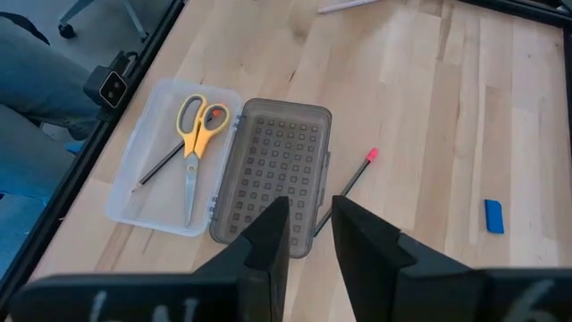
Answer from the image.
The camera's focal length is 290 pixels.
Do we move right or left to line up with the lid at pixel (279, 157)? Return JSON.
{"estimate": "left"}
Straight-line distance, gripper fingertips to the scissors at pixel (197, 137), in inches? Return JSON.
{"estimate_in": 14.1}
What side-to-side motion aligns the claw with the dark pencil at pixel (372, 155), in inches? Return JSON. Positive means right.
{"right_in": 5.0}
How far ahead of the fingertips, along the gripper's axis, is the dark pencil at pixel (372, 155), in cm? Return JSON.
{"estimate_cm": 32.9}
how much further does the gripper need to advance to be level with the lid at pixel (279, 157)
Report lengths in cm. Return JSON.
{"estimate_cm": 31.5}
